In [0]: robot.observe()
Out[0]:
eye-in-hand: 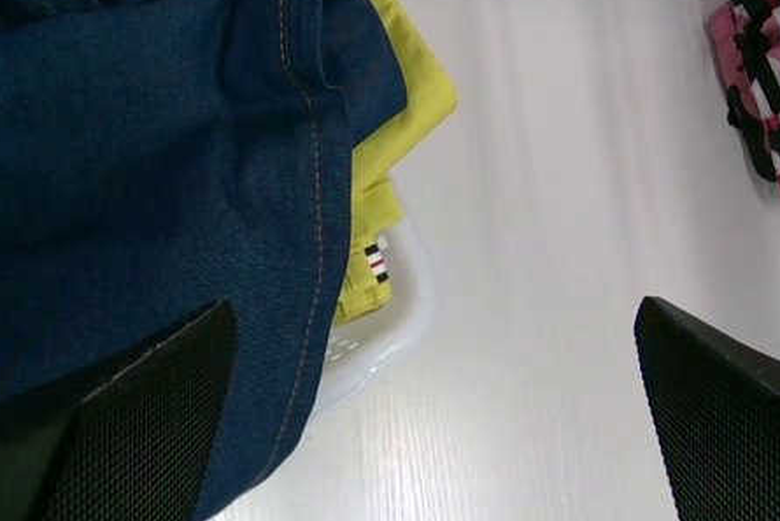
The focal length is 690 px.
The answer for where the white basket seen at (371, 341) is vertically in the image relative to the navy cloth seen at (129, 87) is down.
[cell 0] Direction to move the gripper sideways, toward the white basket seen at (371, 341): left.
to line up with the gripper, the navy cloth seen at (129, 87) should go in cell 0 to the right.
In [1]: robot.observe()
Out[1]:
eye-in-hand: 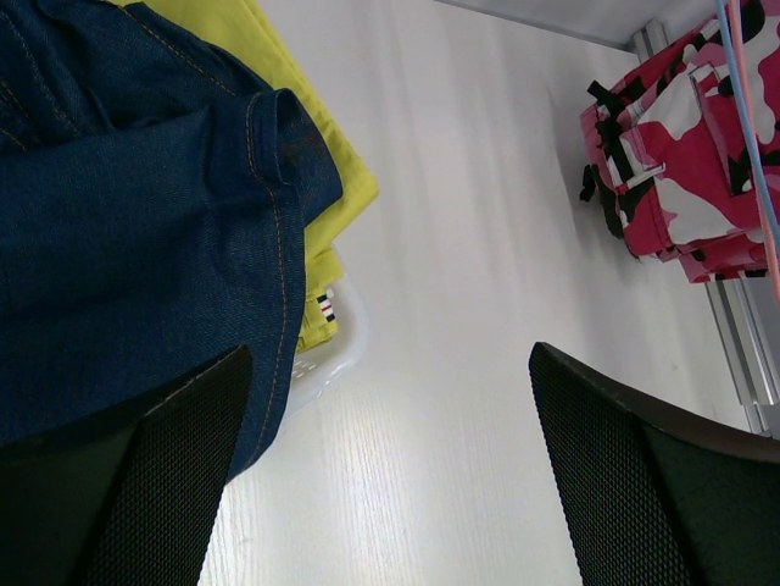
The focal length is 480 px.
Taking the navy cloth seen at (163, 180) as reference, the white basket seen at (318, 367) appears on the right side in the photo.
